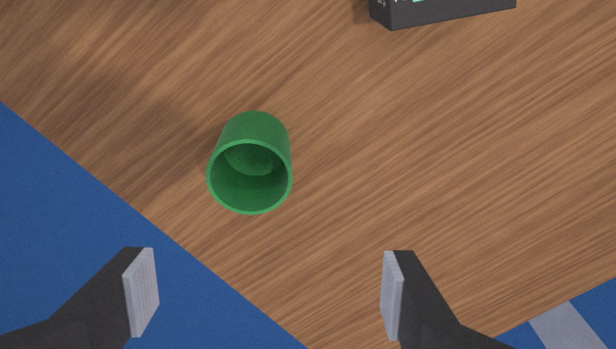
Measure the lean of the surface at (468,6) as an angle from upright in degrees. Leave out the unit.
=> 90
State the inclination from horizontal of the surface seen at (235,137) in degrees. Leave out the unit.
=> 89
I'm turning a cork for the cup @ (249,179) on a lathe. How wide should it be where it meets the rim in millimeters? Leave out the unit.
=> 49
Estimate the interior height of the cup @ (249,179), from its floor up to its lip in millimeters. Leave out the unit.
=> 46
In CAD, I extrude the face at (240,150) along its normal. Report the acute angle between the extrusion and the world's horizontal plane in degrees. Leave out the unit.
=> 90
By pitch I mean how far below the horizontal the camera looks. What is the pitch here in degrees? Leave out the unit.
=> 61
